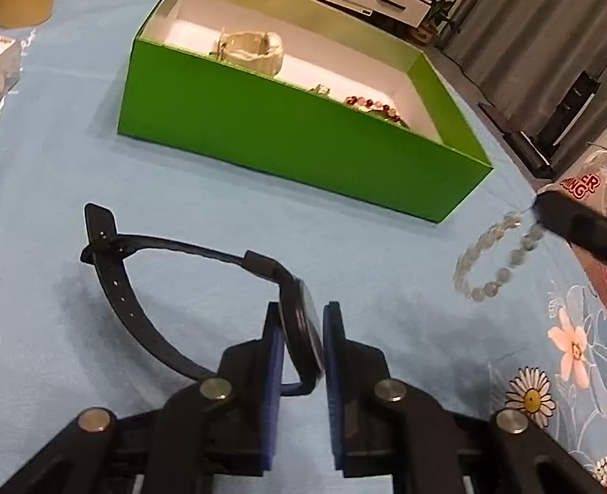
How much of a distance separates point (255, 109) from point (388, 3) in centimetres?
216.7

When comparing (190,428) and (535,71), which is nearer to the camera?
(190,428)

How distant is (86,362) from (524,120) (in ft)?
8.597

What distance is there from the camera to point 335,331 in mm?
105

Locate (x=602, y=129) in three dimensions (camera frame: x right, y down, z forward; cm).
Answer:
(169.5, -61.5, 169.0)

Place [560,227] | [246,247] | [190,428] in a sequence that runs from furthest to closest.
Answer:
[246,247]
[560,227]
[190,428]

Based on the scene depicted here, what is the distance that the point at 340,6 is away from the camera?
1.841m

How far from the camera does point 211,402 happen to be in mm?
77

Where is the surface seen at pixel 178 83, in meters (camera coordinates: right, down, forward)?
(-0.074, -0.095, 0.210)

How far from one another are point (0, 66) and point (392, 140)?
278mm

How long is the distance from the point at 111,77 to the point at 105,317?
0.196 metres

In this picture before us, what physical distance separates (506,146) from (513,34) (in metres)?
0.885

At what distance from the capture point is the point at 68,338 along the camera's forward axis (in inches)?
6.07

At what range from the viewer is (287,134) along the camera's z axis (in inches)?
9.76

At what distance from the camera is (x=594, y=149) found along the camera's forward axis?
1613 millimetres

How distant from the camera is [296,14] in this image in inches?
14.18

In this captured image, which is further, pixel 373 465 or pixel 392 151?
pixel 392 151

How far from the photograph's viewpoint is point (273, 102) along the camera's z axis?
22.7 centimetres

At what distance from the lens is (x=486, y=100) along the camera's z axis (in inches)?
91.50

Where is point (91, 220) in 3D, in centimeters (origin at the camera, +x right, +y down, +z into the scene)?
(-7.9, -0.9, 13.2)

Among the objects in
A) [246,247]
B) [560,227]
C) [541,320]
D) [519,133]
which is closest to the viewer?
[560,227]

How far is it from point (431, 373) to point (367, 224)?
0.119 meters
